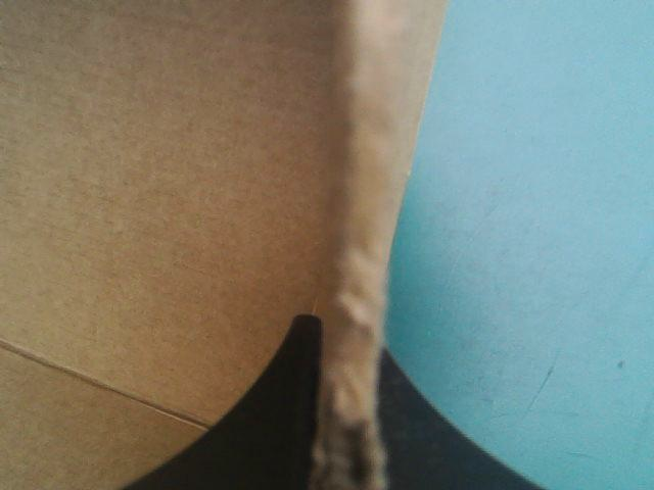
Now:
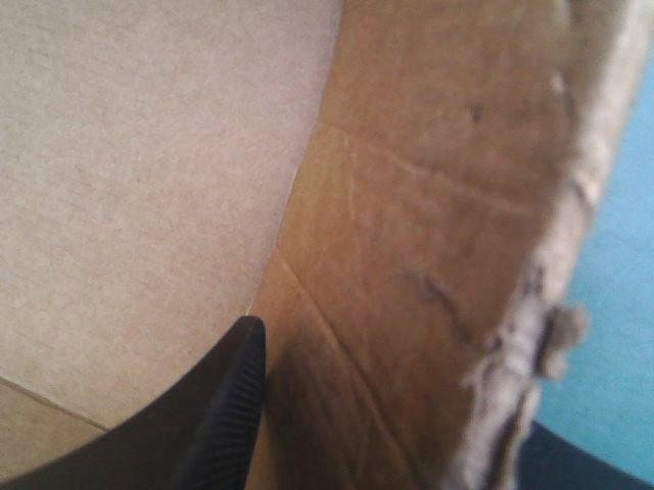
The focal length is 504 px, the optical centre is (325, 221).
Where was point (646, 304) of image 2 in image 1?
[491, 261]
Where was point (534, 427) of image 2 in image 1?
on the gripper
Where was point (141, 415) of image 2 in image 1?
on the gripper
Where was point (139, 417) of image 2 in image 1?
on the gripper
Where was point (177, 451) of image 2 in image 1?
on the gripper
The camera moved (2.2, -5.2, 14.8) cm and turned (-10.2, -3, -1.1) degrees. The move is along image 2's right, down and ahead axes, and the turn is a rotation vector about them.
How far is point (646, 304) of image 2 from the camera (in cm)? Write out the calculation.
Match in image 1: (491, 261)
Lens distortion: small
Without the rotation = (491, 261) rotated by (10.2, 3, 1.1) degrees = (521, 174)
Parallax in y = 174 - 304 = -130 px
Pixels from centre = 174 - 221 = -47 px
Depth = (focal length × move down - pixels from centre × move ahead) / parallax = (504 × (-5.2) - (-47) × 14.8) / (-130) = (-2620.8 - (-695.6)) / (-130) = -1925.2 / (-130) = 14.8 cm
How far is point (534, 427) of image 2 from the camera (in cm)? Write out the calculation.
Match in image 1: it moves with the camera, so can't triangulate
Estimated depth ≈ 7.7 cm
